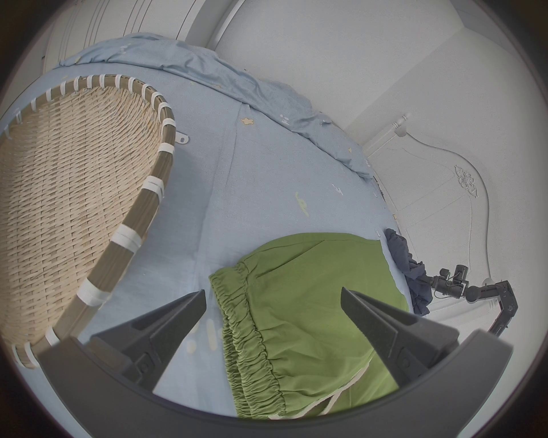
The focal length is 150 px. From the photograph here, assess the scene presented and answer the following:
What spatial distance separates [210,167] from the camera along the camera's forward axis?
7.31 inches

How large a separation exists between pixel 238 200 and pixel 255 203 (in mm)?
25

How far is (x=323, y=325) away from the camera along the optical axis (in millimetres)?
150

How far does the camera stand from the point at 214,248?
14.1 centimetres

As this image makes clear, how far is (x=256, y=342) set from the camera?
9.8 cm

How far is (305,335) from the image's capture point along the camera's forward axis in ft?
0.430

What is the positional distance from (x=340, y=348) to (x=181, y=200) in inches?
10.31

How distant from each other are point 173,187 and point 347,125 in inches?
75.16

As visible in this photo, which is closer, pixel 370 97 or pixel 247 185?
pixel 247 185

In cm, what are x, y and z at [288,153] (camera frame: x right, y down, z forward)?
(3.6, -15.9, 34.0)

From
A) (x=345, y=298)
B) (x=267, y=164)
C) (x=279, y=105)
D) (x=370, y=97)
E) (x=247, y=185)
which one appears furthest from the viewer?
(x=370, y=97)

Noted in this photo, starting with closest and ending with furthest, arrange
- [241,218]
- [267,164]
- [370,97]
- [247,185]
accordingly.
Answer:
[241,218] → [247,185] → [267,164] → [370,97]

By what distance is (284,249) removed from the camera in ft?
0.581

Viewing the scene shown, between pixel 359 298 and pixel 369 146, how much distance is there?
4.783 ft

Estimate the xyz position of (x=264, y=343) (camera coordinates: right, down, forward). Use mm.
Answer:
(-8, 106, 103)

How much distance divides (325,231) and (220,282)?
8.37 inches

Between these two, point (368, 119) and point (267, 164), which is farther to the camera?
point (368, 119)

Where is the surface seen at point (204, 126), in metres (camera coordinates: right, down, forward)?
(-0.120, -0.161, 0.217)

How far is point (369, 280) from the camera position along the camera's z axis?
26.8 centimetres

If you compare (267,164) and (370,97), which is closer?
(267,164)

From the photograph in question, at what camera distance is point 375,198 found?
2.333 feet

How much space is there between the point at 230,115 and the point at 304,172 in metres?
0.217

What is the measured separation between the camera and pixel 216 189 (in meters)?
0.174
